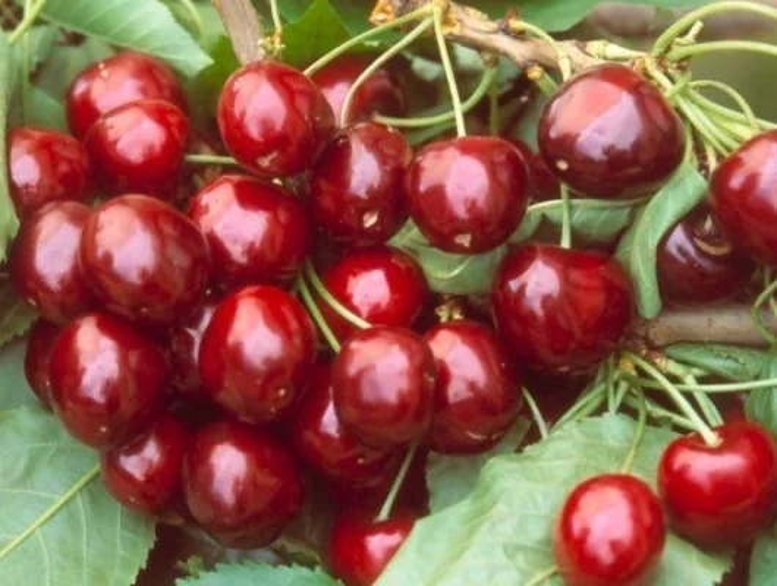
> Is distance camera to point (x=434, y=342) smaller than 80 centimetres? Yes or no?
Yes
